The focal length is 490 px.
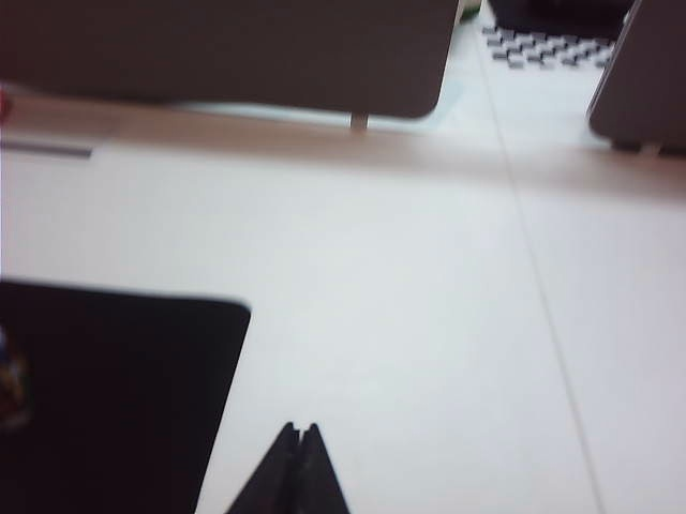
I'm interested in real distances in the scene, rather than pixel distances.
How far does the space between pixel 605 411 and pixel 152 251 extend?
432 millimetres

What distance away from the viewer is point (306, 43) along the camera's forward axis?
60.2cm

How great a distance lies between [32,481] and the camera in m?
0.32

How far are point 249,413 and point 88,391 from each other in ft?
0.41

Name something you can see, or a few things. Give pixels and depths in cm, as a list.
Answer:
- cube (9, 387): 32.6 cm

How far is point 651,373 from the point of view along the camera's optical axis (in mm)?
421

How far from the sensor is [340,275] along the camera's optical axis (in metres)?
0.48

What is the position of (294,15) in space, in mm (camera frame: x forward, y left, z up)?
(577, 65, 283)

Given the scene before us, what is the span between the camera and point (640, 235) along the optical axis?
22.03 inches

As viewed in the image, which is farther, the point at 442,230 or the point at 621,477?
the point at 442,230

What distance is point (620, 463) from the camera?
0.36 m

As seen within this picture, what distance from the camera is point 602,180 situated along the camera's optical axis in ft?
2.09

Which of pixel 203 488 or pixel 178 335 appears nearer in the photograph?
pixel 203 488

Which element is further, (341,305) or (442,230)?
(442,230)

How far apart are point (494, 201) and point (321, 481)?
0.55 meters

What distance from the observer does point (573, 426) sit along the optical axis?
0.38 m

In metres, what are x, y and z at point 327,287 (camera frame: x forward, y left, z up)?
(0.469, 0.021, -0.031)

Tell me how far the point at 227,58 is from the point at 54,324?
385 mm
